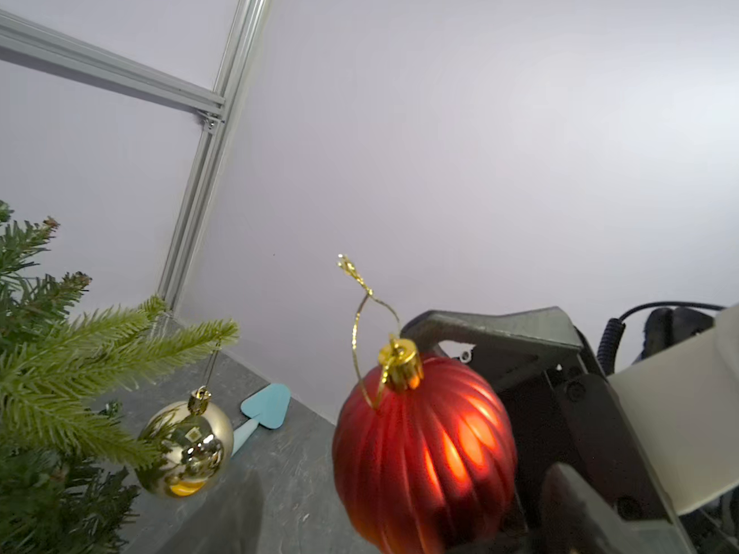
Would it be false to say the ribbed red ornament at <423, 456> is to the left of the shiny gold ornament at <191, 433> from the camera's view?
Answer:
yes
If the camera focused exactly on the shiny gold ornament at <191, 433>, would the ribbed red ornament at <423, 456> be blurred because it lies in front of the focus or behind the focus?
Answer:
in front of the focus
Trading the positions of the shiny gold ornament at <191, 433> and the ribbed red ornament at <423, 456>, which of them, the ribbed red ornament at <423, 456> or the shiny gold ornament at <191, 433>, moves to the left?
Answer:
the ribbed red ornament
